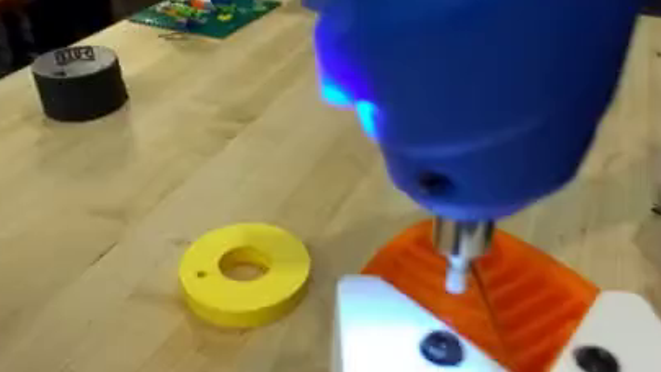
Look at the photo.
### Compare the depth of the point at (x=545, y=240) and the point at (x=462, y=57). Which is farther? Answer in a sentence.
Between the point at (x=545, y=240) and the point at (x=462, y=57), the one lying at greater depth is the point at (x=545, y=240).

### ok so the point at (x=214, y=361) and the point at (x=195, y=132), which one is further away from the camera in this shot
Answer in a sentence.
Ranking the point at (x=214, y=361) and the point at (x=195, y=132) by depth, the farther comes out as the point at (x=195, y=132).

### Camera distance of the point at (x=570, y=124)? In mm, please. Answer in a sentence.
The estimated depth of the point at (x=570, y=124) from the camera is 89 millimetres.

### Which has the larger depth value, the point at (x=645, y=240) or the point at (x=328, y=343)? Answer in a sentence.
Measured from the camera, the farther of the point at (x=645, y=240) and the point at (x=328, y=343) is the point at (x=645, y=240).

